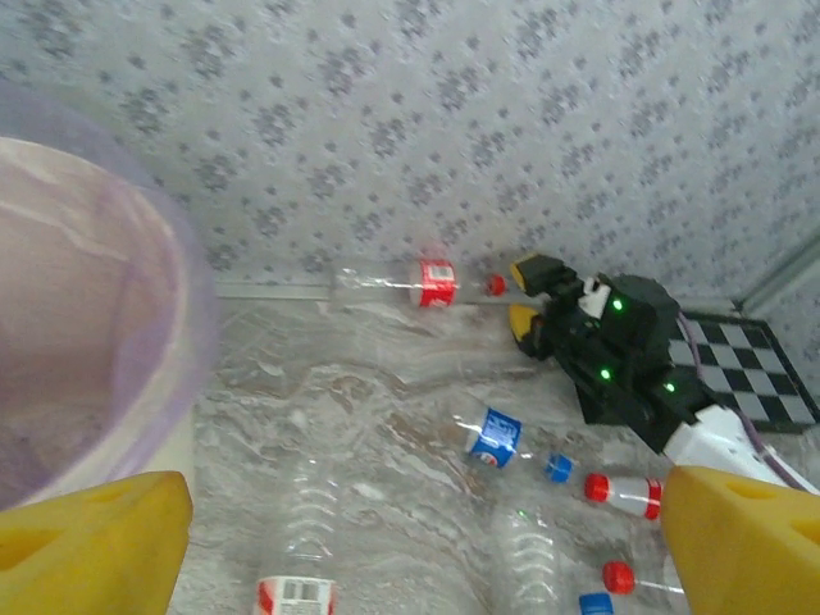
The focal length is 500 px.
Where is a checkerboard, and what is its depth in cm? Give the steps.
Position in the image: (750, 372)
Edge pixels: (713, 315), (783, 431)
Apparent size = sqrt((783 - 713)^2 + (431 - 315)^2) = 135 px
True size ≈ 18.9 cm
Distance = focal length * true size / apparent size = 500 * 18.9 / 135 = 70.0 cm
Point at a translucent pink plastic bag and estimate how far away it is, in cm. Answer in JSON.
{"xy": [109, 304], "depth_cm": 39.4}
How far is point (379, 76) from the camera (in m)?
0.48
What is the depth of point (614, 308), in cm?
51.7
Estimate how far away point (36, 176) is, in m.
0.31
